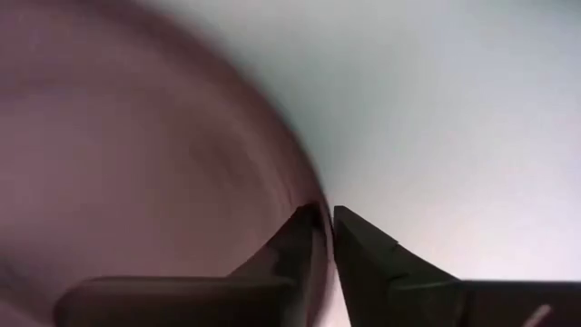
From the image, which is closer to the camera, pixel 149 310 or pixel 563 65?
pixel 149 310

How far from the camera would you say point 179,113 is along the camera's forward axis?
11.1cm

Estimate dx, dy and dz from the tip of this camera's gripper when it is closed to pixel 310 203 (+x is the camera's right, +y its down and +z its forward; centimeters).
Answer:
(-0.4, -0.5, 0.1)

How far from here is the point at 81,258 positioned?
0.421 ft

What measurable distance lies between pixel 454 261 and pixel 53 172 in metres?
0.18

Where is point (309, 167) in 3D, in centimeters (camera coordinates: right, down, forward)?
(0.6, 0.0, 11.6)

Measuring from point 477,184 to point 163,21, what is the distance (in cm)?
13.1

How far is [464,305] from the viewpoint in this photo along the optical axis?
0.04m

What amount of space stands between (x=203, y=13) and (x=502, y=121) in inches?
4.42

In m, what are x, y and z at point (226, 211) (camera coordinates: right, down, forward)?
(-0.028, 0.019, 0.125)

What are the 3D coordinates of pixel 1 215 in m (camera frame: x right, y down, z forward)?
(-0.120, 0.020, 0.120)

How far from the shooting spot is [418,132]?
109 millimetres

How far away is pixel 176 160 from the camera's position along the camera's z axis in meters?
0.12

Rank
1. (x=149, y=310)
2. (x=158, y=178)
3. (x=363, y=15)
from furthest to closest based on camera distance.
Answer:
1. (x=158, y=178)
2. (x=363, y=15)
3. (x=149, y=310)

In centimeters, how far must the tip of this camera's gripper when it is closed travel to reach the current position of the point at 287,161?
2.5

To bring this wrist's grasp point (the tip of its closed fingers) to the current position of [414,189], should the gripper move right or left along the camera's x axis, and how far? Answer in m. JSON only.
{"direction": "right", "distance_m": 0.039}

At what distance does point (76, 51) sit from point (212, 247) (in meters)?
0.09

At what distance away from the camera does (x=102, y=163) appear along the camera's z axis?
0.382 feet

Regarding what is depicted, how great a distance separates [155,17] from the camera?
0.10 metres

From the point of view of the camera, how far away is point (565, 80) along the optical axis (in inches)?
4.04

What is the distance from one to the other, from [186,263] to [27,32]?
4.04 inches

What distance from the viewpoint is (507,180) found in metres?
0.12

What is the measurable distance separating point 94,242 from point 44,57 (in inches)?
2.97

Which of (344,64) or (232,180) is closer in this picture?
(344,64)

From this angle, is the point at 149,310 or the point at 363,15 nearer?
the point at 149,310

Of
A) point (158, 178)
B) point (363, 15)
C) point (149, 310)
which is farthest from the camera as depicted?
point (158, 178)

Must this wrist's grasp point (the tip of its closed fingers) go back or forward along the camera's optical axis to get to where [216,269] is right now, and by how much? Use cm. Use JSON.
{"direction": "forward", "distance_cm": 2.1}
